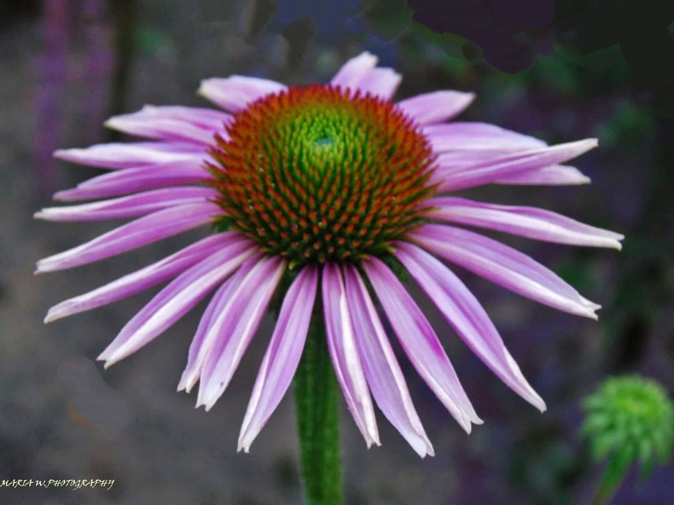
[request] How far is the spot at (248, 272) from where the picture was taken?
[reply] Around 0.186 metres.
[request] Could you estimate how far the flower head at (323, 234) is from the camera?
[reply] Looks like 0.192 metres.
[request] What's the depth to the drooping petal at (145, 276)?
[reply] 0.183 metres or so.
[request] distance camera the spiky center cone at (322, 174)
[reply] The spiky center cone at (322, 174) sits about 0.195 metres away.
